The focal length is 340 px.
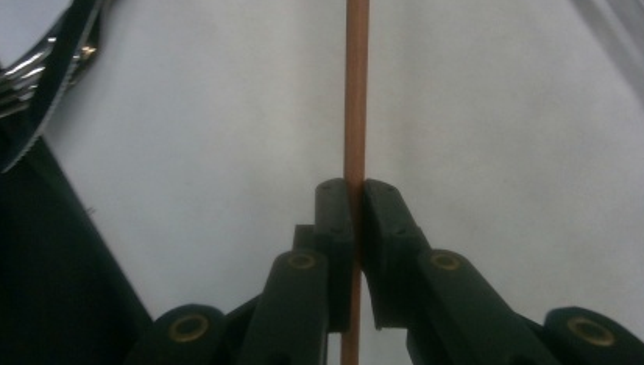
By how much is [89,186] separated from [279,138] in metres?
0.084

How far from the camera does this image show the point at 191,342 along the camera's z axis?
5.1 centimetres

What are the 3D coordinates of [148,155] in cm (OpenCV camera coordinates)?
(-7.3, -1.2, 14.3)

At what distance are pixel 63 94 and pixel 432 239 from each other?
0.168 m

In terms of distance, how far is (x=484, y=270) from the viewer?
0.139 metres

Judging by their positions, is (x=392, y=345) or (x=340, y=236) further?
(x=392, y=345)

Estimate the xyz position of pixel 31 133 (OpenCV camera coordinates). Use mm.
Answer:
(-113, -19, 132)

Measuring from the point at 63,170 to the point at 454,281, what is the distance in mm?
160

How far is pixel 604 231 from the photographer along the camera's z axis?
0.137 meters

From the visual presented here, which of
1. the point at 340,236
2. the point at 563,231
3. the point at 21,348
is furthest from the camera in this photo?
the point at 21,348

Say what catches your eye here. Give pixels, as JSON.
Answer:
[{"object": "thin reddish-brown wooden chopstick", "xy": [354, 89]}]

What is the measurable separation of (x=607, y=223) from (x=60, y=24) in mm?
242

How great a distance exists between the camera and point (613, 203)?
0.449 feet

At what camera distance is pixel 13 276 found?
173 mm

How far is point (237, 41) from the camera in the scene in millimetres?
143

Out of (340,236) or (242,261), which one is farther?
(242,261)

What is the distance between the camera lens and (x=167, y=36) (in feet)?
0.471

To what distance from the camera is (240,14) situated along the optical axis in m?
0.143
